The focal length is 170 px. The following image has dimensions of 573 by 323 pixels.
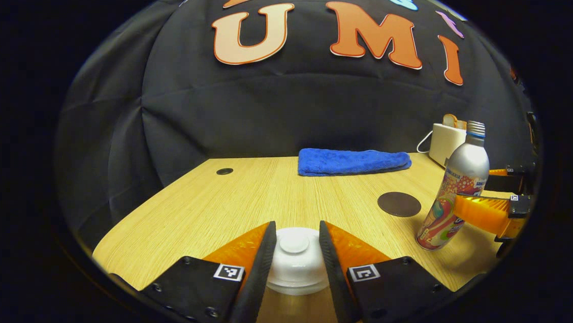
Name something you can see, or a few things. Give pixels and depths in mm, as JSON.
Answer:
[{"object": "lid", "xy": [294, 257], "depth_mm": 115}]

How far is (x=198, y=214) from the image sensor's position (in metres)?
0.280

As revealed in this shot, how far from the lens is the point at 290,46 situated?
1.335ft

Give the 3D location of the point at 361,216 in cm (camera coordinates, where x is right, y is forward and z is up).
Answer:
(13.7, 26.2, -11.7)

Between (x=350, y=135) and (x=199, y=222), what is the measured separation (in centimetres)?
53.8

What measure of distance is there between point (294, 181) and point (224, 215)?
0.704 ft

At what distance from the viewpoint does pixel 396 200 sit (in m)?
0.287

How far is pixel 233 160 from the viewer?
63.5cm

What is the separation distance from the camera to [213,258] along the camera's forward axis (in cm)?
8.2

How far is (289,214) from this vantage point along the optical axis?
11.33 inches

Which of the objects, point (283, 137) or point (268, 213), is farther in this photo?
point (283, 137)

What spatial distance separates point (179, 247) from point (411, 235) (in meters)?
0.371

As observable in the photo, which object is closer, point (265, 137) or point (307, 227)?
point (307, 227)

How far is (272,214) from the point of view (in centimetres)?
29.3

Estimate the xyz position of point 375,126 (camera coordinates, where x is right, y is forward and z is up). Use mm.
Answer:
(312, 502, 141)

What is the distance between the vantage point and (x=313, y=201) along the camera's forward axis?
0.331 meters

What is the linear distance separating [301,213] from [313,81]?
0.445 m

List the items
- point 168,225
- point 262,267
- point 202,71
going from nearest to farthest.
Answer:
point 262,267 → point 168,225 → point 202,71
